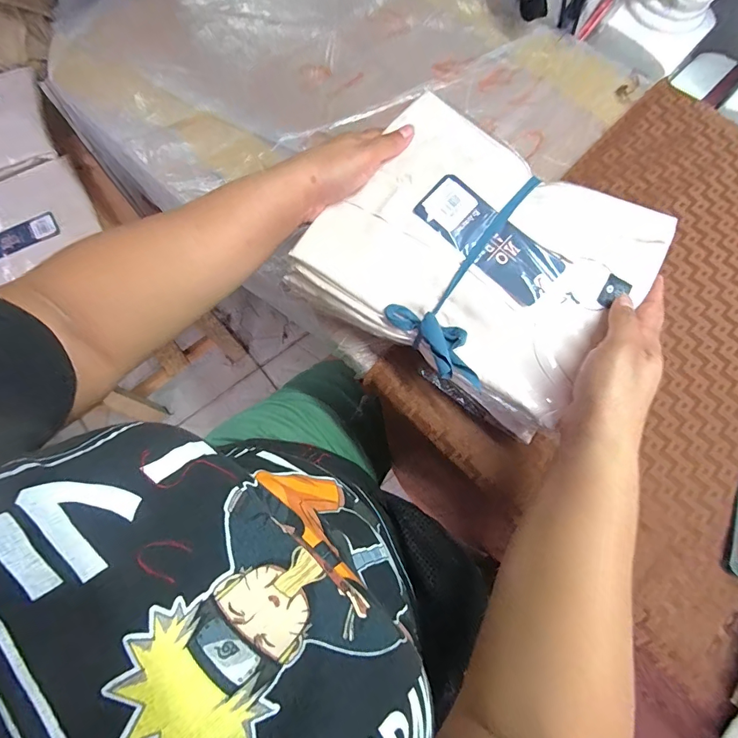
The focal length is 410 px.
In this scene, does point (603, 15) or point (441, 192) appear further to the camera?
point (603, 15)

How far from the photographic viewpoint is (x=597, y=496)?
0.247m

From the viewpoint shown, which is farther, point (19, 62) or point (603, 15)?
point (19, 62)

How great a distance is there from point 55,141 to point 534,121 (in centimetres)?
77.5

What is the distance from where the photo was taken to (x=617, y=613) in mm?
231

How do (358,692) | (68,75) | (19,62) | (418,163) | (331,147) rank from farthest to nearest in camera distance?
(19,62)
(68,75)
(418,163)
(331,147)
(358,692)

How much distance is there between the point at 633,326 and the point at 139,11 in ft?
2.265

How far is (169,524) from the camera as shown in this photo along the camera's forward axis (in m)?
0.187

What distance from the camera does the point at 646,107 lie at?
0.464m

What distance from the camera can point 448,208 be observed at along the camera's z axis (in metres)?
0.323

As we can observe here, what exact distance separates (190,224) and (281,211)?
0.065 metres

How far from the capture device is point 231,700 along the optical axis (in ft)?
0.513

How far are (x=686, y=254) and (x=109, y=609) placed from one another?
54.8 cm

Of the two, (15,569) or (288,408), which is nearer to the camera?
(15,569)

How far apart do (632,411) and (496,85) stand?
0.427 m

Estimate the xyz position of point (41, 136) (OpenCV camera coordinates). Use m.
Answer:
(-0.538, -0.382, 0.668)

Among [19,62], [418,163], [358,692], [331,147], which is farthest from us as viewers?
[19,62]

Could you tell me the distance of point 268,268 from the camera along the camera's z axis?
415 millimetres

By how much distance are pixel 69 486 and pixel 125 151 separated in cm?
44.2

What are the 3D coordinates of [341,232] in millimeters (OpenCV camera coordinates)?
(-22, -110, 327)

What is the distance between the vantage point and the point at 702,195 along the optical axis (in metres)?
0.438

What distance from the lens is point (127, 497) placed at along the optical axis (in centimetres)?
18.4

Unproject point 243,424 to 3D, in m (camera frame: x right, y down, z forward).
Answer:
(-0.152, 0.067, 0.492)
